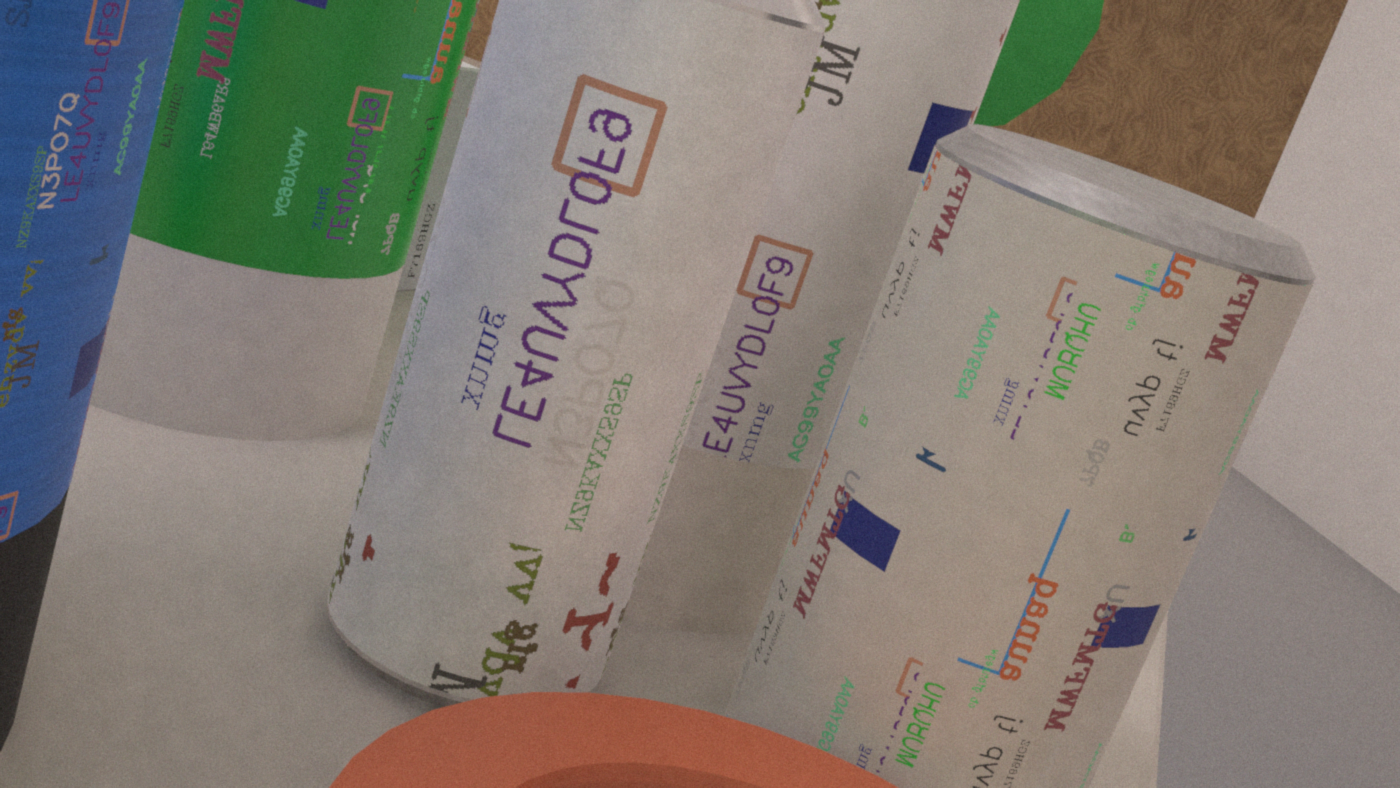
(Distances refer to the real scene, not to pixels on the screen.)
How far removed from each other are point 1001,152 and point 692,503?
0.112m

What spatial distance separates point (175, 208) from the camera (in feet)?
1.155

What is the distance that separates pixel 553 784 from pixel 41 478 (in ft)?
0.267

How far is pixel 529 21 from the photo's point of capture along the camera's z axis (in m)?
0.263

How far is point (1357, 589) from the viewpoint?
3.517 m

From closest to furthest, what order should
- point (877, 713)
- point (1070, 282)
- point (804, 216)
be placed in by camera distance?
point (1070, 282), point (877, 713), point (804, 216)

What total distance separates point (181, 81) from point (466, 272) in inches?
4.28

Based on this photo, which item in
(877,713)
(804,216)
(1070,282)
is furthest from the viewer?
(804,216)

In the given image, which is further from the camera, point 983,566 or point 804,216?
point 804,216

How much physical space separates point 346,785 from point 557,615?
75 mm

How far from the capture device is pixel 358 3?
1.139 feet

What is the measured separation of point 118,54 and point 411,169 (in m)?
0.181

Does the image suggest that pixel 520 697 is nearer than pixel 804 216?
Yes

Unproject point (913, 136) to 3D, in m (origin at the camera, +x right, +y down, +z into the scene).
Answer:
(0.042, -0.051, 0.330)

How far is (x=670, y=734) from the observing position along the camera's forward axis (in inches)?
10.17

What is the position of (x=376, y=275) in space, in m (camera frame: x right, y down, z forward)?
(-0.074, -0.027, 0.384)

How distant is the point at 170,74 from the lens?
345mm

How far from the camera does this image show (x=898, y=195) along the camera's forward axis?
13.18 inches

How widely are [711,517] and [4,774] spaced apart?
15.2cm

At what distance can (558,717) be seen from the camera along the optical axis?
25.2cm

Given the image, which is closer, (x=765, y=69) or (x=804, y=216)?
(x=765, y=69)

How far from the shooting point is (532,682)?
0.954 ft

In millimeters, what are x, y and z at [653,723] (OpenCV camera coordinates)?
(-7, 51, 260)
